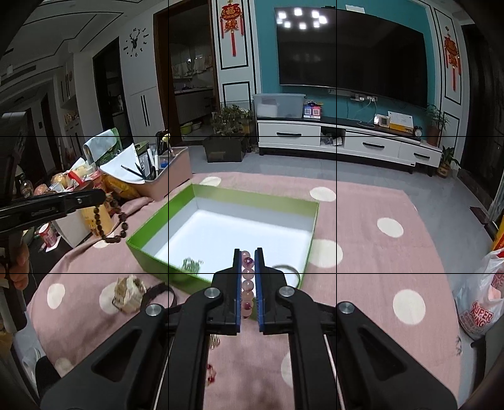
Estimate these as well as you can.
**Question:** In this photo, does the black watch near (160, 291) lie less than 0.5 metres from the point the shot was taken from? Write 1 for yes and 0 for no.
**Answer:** 1

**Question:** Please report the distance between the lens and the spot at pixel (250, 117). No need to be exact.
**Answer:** approximately 1.9 metres

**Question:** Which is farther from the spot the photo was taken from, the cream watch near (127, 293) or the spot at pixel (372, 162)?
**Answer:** the spot at pixel (372, 162)

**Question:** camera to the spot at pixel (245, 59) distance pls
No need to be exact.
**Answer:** approximately 1.6 metres

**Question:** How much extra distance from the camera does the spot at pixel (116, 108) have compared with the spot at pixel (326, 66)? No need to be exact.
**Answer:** approximately 1.6 metres

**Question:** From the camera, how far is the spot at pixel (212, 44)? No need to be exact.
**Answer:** approximately 1.6 metres

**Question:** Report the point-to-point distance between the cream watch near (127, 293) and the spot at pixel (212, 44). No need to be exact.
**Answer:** approximately 2.4 metres

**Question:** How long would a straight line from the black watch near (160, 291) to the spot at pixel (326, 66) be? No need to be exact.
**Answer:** approximately 2.1 metres

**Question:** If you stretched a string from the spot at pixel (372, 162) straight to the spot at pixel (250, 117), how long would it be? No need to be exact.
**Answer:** approximately 1.4 metres

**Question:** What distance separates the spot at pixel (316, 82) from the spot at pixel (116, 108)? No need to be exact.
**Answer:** approximately 4.0 metres

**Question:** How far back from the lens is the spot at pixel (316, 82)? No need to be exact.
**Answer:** approximately 1.6 metres

